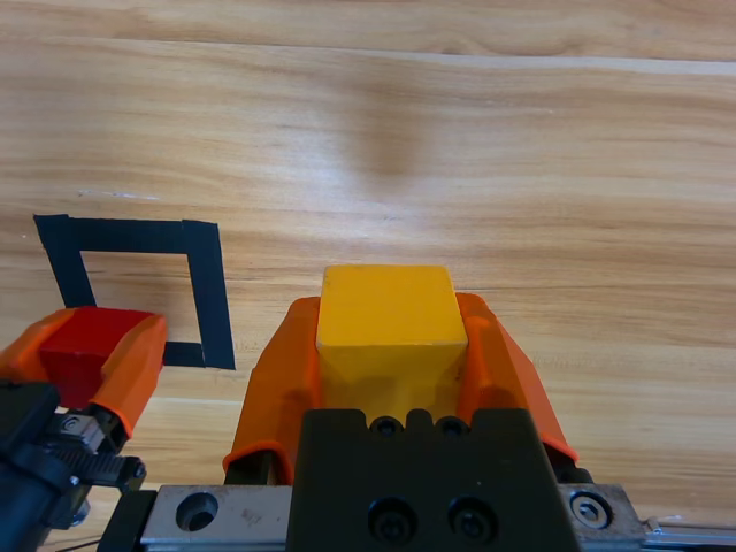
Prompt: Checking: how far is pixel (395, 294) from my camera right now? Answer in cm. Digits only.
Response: 12.9

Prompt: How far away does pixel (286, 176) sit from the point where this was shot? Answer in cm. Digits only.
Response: 23.1

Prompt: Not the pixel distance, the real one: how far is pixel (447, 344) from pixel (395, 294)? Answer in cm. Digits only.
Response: 2.2

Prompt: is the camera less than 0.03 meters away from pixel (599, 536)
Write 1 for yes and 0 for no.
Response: 0

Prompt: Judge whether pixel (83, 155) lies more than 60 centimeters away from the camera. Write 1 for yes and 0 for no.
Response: 0

